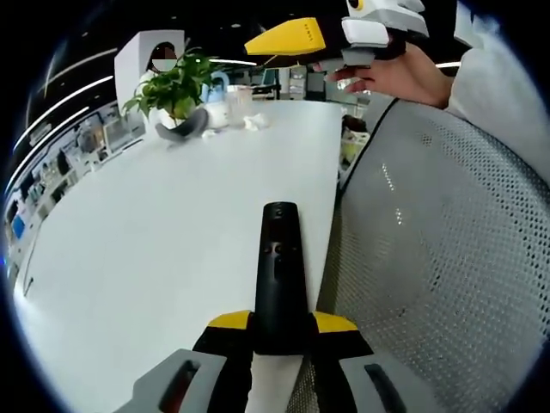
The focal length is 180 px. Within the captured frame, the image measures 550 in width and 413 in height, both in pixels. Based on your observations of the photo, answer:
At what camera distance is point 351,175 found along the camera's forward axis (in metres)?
0.227

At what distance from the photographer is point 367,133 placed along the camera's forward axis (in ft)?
2.947

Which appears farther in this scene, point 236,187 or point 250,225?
point 236,187

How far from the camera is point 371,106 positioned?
100.4 cm

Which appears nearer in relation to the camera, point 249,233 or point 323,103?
point 249,233

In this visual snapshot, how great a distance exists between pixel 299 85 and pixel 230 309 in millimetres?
5785

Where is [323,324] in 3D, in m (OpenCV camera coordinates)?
(0.021, 0.057, 0.085)

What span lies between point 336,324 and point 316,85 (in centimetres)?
626.0

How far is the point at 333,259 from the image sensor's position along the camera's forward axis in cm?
18.7

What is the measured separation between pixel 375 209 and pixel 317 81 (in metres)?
6.103

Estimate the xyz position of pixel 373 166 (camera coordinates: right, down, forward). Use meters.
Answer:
(0.103, -0.060, 0.186)

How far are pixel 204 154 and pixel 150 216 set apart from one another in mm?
206

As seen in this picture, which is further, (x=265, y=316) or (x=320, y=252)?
(x=320, y=252)

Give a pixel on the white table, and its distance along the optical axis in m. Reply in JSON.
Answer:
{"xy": [155, 249], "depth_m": 0.169}

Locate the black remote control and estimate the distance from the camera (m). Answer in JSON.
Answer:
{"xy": [280, 280], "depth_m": 0.117}

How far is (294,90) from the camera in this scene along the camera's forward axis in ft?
14.280

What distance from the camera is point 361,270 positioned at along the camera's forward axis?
15.6cm

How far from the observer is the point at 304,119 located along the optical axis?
0.589 m

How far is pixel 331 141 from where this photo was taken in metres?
0.400
